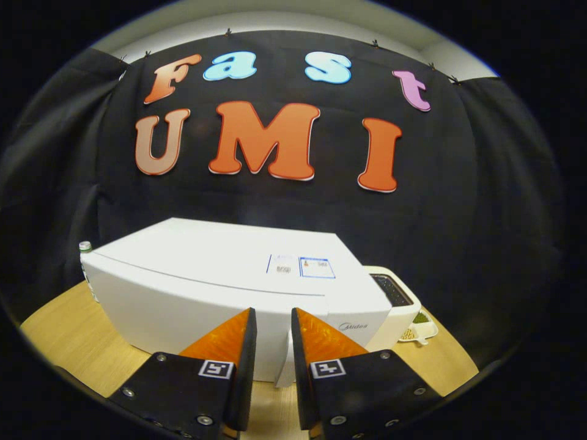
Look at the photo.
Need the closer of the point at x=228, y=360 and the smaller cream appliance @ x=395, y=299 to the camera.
point at x=228, y=360
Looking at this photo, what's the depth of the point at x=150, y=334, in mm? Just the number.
171
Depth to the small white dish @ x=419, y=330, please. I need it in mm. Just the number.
349
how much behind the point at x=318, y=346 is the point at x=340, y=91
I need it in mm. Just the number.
478
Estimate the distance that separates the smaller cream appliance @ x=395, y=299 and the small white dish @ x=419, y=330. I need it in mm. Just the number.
207
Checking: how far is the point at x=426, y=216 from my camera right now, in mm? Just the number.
673
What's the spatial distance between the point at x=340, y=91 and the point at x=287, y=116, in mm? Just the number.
234
